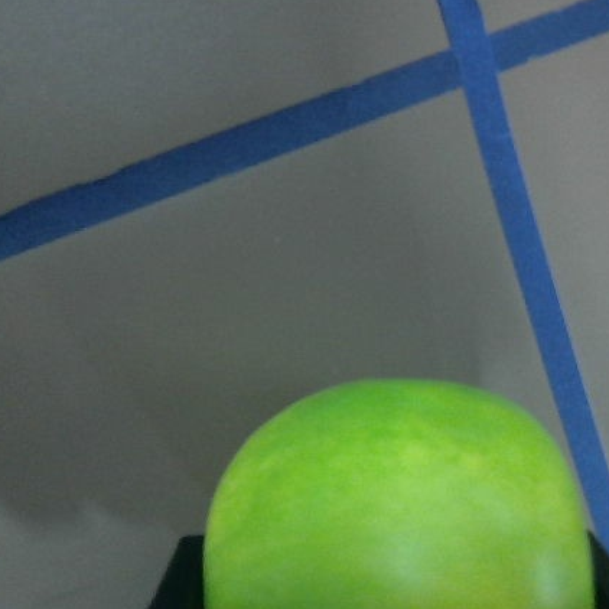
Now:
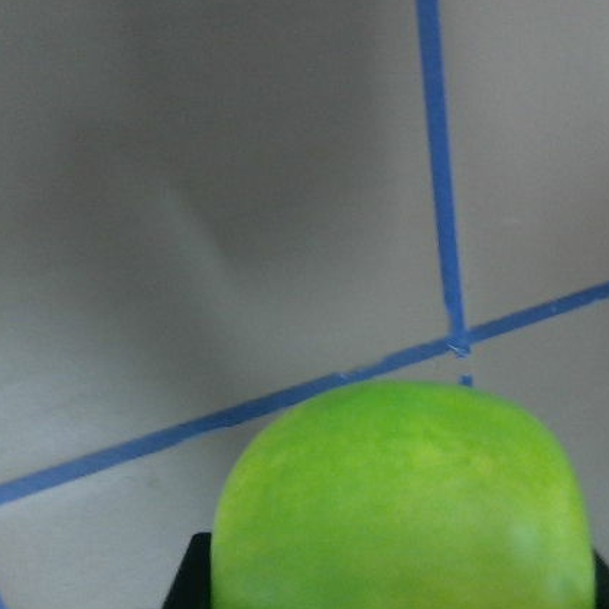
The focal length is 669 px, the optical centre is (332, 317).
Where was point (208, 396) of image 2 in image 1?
out of view
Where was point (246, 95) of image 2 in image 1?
out of view
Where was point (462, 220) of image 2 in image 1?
out of view
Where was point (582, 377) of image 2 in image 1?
out of view
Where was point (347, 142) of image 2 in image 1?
out of view
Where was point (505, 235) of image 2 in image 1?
out of view
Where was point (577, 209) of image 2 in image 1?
out of view
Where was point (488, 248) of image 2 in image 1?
out of view
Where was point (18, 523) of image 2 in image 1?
out of view
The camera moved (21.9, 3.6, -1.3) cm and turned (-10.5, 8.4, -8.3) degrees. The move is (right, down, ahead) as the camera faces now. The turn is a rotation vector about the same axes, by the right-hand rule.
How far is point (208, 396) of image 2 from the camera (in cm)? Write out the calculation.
In image 1: out of view, so can't triangulate
Estimated depth ≈ 29.6 cm
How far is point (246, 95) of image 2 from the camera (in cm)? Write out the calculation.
In image 1: out of view, so can't triangulate
Estimated depth ≈ 25.6 cm
